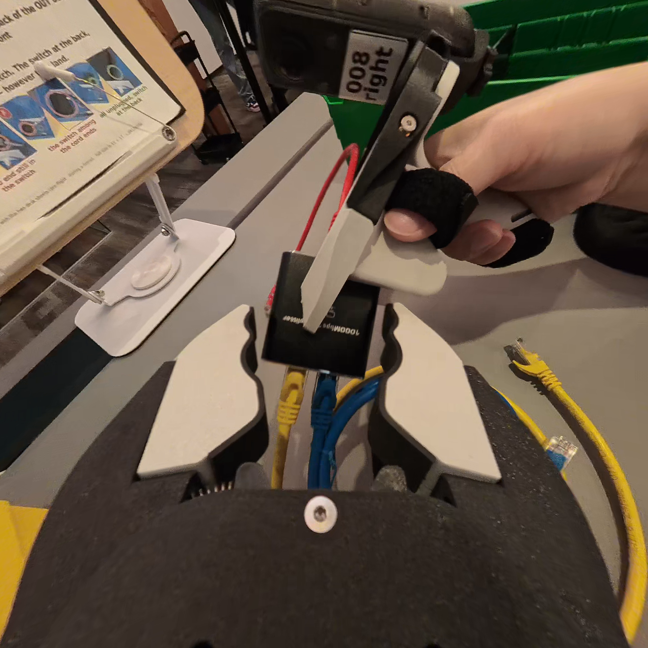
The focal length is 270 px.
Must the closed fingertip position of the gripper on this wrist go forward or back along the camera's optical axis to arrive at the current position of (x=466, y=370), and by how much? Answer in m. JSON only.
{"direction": "back", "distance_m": 0.056}

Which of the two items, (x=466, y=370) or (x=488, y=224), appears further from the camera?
(x=488, y=224)

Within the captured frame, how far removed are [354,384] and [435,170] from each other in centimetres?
15.8

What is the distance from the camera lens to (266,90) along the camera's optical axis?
275.7 centimetres

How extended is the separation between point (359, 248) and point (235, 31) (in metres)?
2.060

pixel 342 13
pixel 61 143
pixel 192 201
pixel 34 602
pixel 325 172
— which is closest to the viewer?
pixel 34 602

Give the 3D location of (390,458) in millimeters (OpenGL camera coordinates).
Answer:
(18, -36, -72)

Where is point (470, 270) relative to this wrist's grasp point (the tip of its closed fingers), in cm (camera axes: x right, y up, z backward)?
(13.7, 4.1, -10.9)

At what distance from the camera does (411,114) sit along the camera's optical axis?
0.105 meters

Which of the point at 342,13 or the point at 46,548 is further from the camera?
the point at 342,13

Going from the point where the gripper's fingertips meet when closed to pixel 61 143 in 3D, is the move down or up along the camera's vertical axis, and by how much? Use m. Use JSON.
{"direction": "up", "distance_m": 0.143}

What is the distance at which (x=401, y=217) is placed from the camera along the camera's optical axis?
116 millimetres

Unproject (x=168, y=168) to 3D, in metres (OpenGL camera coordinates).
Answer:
(-1.529, 1.536, -2.681)

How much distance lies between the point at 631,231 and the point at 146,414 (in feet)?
1.082

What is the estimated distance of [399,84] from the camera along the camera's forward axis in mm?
117

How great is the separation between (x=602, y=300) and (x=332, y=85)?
0.805 ft

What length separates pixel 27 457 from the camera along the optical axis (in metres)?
0.280

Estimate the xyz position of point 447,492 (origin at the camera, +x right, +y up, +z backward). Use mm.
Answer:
(27, -36, -59)

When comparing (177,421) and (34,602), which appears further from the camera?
(177,421)

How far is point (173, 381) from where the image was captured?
8.2 centimetres

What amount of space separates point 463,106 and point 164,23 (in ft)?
9.960

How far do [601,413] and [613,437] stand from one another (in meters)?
0.014

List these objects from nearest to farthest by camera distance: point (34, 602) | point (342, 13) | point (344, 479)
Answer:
point (34, 602), point (342, 13), point (344, 479)

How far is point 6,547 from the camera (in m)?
0.168

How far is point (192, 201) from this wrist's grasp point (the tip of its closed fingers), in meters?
0.476

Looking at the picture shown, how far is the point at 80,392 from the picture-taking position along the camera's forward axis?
1.015 feet

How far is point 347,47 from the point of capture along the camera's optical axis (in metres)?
0.140
